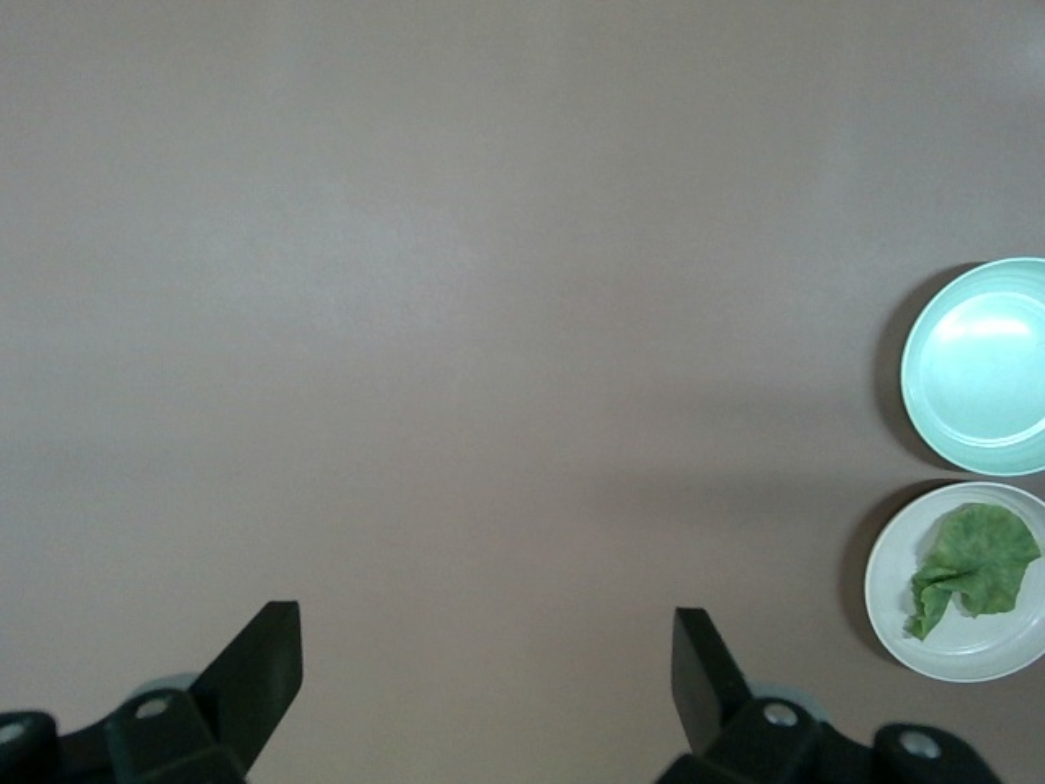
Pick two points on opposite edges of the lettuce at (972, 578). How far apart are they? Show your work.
Physical size ≈ 9.4 cm
Endpoints: (924, 555), (1015, 600)
Apparent size = √((1015 − 924)² + (600 − 555)²) = 102 px
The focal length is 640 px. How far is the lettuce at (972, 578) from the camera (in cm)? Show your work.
Distance from the camera = focal length × physical size / apparent size = 640 × 9.4 / 102 = 59.0 cm
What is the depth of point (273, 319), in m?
0.610
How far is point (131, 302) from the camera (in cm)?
61.2
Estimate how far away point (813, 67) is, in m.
0.567
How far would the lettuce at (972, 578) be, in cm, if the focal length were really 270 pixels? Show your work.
Distance from the camera = focal length × physical size / apparent size = 270 × 9.4 / 102 = 24.9 cm
